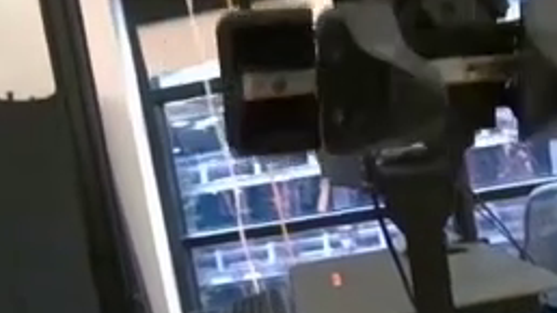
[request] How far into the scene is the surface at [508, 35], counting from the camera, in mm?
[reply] 282 millimeters
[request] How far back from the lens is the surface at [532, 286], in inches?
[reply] 45.5 inches
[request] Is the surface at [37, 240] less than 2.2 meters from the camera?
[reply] No
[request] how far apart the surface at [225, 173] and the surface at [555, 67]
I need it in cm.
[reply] 368.9 centimeters
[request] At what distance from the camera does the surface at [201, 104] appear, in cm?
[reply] 393.6 centimeters
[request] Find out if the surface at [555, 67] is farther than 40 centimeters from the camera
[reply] No
